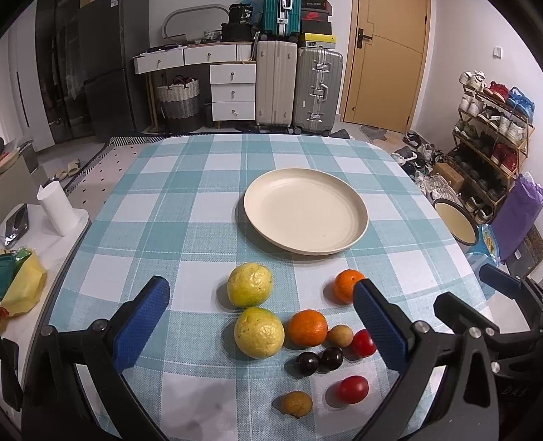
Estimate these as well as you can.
I'm trying to tell which is farther from the camera, the point at (383, 115) or the point at (438, 150).
Answer: point at (383, 115)
I'm trying to tell which is farther from the camera, the point at (108, 60) or the point at (101, 233).
Answer: point at (108, 60)
Using depth, how far is the point at (101, 233) from the point at (141, 69)? Give it in cm. Number only.
Answer: 161
how far between the point at (383, 115) and the point at (108, 60)
Give it in cm. Number only.
Answer: 268
the point at (141, 69) further than 200 centimeters from cam
Answer yes or no.
Answer: no
Which one is farther, camera-wise: the point at (89, 95) or the point at (332, 239)?
Answer: point at (89, 95)
